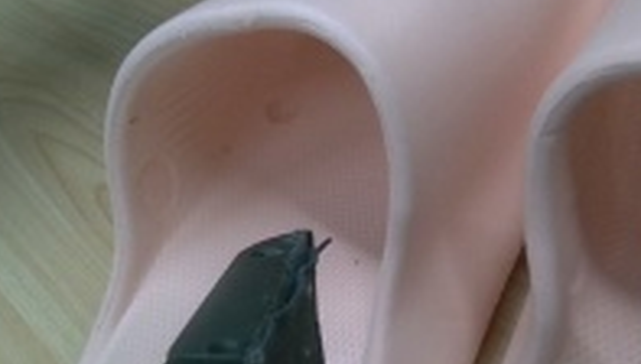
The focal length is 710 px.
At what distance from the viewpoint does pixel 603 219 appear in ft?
0.558

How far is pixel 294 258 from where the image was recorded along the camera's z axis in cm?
9.3

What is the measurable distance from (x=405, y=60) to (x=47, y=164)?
18.6cm

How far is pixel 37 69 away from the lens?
0.324 m

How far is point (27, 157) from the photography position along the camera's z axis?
0.290 m

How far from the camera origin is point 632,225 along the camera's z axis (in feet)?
0.550

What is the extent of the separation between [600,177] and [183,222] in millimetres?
115

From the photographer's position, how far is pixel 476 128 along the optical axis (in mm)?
152

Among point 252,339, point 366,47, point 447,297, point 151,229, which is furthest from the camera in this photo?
point 151,229

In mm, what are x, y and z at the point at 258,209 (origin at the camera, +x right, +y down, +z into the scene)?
(-17, 8, 210)

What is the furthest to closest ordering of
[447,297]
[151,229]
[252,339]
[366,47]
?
[151,229], [447,297], [366,47], [252,339]

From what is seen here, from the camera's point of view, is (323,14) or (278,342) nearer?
(278,342)

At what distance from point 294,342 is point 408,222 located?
0.063m

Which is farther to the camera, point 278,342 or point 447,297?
point 447,297

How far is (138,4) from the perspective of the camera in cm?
32.3

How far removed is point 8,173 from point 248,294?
232mm

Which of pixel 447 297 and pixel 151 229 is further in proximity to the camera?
pixel 151 229

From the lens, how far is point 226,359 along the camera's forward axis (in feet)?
0.233

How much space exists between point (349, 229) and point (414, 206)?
63 millimetres

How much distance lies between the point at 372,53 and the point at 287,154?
8.2 cm

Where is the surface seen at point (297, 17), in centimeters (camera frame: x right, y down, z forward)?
(-0.4, -3.1, 13.8)

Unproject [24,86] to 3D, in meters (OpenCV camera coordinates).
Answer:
(-0.121, -0.039, 0.321)

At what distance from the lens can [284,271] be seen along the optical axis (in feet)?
0.293
